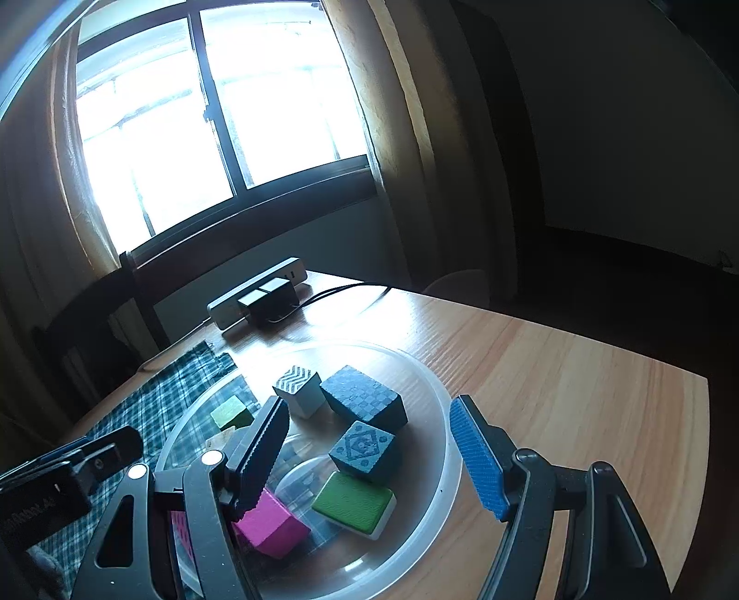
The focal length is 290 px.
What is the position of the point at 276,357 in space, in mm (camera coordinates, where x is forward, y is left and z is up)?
(308, 106, -37)

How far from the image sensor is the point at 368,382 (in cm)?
19.6

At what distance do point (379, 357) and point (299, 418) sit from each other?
8.5 centimetres

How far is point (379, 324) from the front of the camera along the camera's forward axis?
32.0cm

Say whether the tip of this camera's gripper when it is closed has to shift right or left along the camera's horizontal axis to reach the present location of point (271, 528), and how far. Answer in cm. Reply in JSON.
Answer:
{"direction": "left", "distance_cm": 5.3}

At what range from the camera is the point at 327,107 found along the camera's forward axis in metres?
0.866

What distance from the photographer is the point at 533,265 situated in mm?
1798

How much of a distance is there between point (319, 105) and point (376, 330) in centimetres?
102.8

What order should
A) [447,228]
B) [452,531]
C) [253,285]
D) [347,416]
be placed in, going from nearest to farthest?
[452,531] < [347,416] < [253,285] < [447,228]

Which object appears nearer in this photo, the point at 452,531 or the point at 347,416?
the point at 452,531

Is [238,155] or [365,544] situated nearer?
[365,544]

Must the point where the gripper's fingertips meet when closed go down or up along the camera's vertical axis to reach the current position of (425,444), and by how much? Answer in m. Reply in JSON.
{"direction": "down", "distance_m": 0.042}

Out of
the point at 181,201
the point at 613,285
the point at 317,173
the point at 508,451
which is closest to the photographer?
the point at 508,451

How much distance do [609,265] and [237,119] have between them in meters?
2.399

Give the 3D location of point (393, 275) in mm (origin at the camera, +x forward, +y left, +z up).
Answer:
(1086, -87, 191)

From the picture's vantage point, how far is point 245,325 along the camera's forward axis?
0.427 meters

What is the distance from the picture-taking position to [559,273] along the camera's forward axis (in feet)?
5.339

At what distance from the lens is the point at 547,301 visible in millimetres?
1422

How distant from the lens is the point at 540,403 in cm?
17.1

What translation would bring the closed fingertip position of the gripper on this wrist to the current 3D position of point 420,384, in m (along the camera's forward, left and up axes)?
(0.059, -0.032, -0.003)

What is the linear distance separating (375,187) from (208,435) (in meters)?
0.948

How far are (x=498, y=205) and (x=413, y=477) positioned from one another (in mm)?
1385

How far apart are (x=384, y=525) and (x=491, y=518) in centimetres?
5.8

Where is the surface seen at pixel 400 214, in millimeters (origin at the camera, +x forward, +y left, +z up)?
(919, -101, 378)

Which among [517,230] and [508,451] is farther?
[517,230]

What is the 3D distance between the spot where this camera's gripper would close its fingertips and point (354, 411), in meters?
0.052

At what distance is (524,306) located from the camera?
143.3 cm
